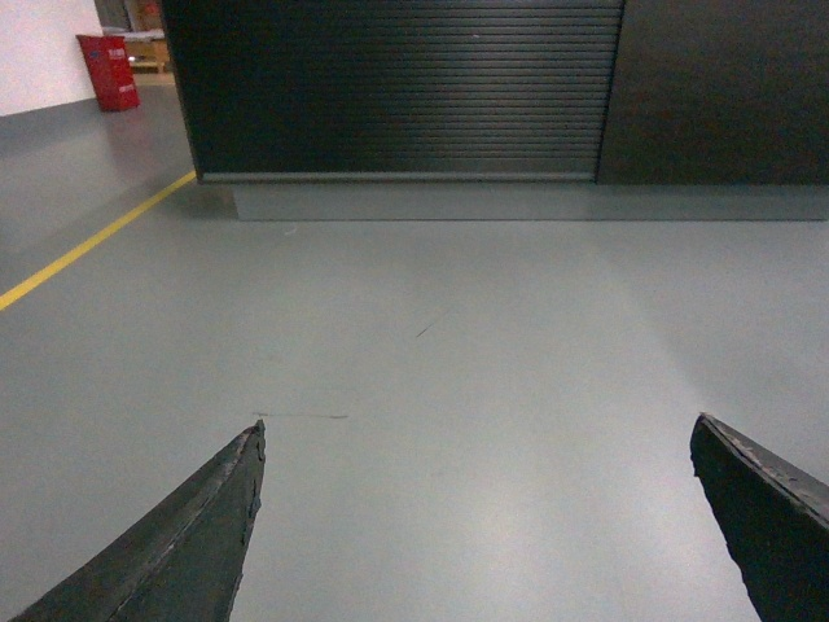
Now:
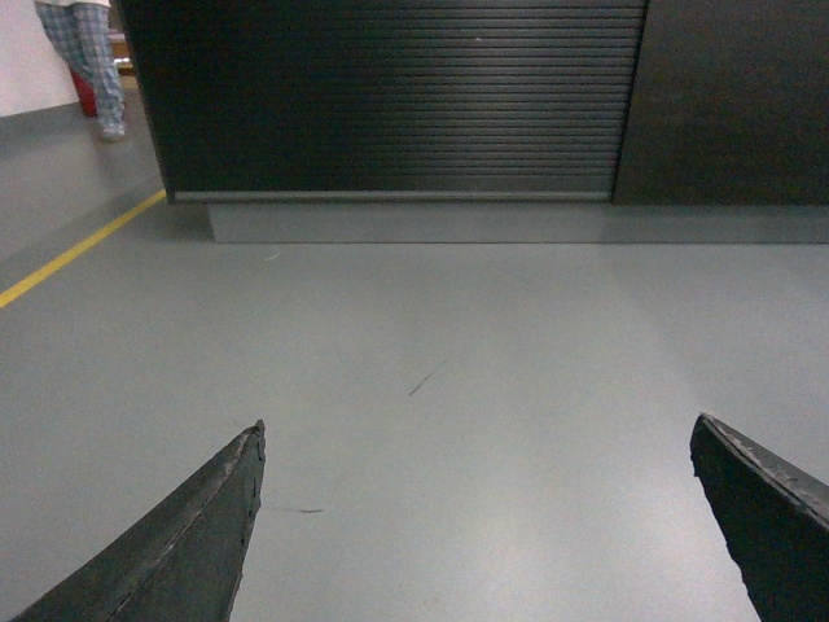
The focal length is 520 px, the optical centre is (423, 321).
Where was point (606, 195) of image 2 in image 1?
[591, 175]
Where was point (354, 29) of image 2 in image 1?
[365, 26]
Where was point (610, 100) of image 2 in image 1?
[593, 90]
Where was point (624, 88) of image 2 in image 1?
[605, 79]
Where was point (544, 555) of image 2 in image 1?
[526, 450]
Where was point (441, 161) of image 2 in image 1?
[442, 145]
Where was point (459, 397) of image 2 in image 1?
[457, 340]
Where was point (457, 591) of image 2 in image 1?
[456, 474]
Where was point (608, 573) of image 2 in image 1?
[577, 462]
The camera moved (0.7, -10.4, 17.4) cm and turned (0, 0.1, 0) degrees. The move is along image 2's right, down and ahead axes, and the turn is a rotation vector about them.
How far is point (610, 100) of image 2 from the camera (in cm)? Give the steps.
Same point in image 1: (593, 90)
Lens distortion: small
With the camera's turn undone = (593, 90) rotated by (0, -0.1, 0) degrees = (592, 90)
Shift in x = 592 − 610 = -18 px
Pixels from centre = 592 − 423 = 169 px
Depth = (focal length × move right − pixels from centre × move ahead) / shift = (520 × 0.7 − 169 × 17.4) / (-18) = (364 − 2940.6) / (-18) = -2576.6 / (-18) = 143.1 cm
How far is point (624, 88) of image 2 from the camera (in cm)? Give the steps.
Same point in image 1: (605, 79)
Lens distortion: small
With the camera's turn undone = (605, 79) rotated by (0, -0.1, 0) degrees = (604, 79)
Shift in x = 604 − 624 = -20 px
Pixels from centre = 604 − 423 = 181 px
Depth = (focal length × move right − pixels from centre × move ahead) / shift = (520 × 0.7 − 181 × 17.4) / (-20) = (364 − 3149.4) / (-20) = -2785.4 / (-20) = 139.3 cm
